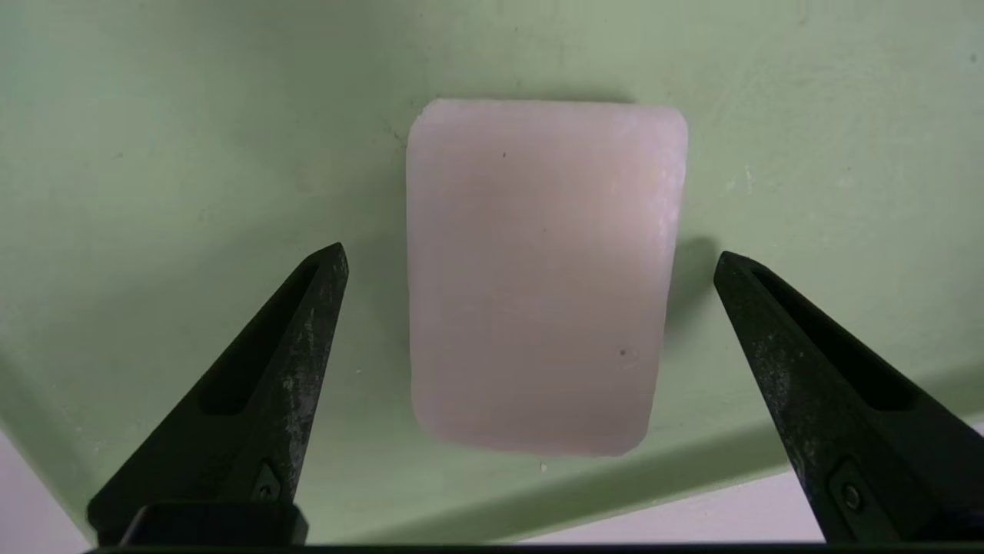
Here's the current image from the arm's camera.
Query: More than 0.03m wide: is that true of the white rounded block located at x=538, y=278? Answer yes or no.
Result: yes
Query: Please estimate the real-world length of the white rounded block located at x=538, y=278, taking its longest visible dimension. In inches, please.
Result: 3.2in
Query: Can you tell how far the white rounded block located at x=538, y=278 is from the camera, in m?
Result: 0.106m
